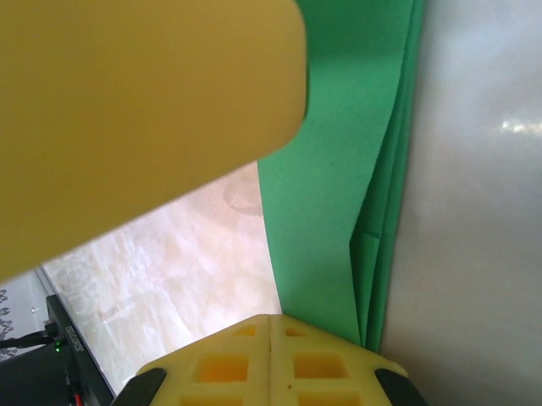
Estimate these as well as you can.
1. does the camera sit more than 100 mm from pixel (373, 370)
No
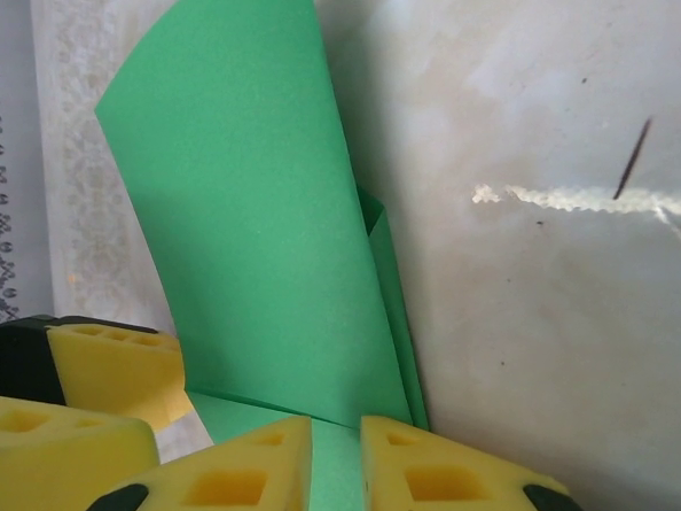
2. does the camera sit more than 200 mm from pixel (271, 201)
No
